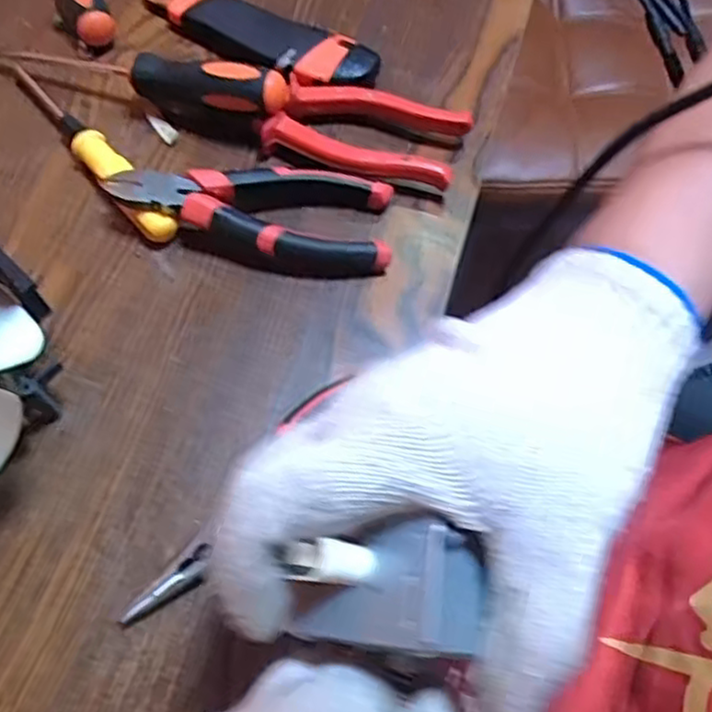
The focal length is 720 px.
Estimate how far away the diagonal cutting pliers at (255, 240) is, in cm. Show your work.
Edges: (100, 185), (373, 211)
Actual span across the line of sight ~ 15.7 cm
Span in pixels = sqrt((373 - 100)**2 + (211 - 185)**2) = 274 px
Depth = focal length * actual span / span in pixels = 720 * 15.7 / 274 = 41.3 cm
